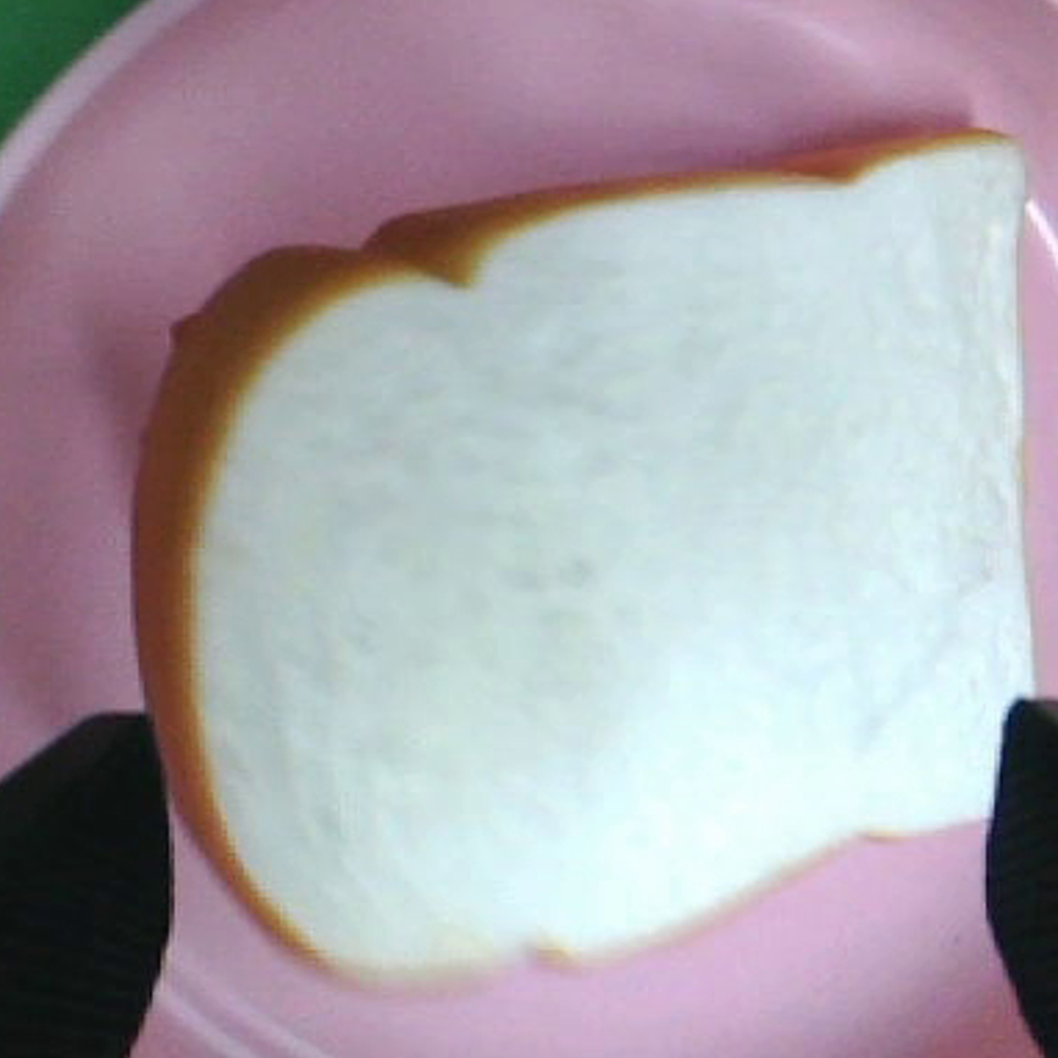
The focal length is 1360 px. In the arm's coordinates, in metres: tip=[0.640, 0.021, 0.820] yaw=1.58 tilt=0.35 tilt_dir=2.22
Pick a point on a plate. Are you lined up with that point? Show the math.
Plate: at (505, 18)
Spot straight below the gripper: (435, 612)
Gap right in the image ≈ 0.013 m
Gap up in the image ≈ 0.079 m
Image right, in the arm's axes = (cos(yaw), sin(yaw)) = (cos(1.58), sin(1.58)) = (-0.009, 1.000)
Image up, in the arm's axes = (-sin(yaw), cos(yaw)) = (-1.000, -0.009)
Move = gap right * image right + gap up * image up = 0.013 * (-0.009, 1.000) + 0.079 * (-1.000, -0.009) = (-0.079, 0.012) m
New position = tip + move = (0.640, 0.021) + (-0.079, 0.012) = (0.561, 0.033) m
Distance to move = sqrt((-0.079)^2 + 0.012^2) = 0.080 m
Lined up (within 0.02 m)? 0.080 >= 0.02, so no
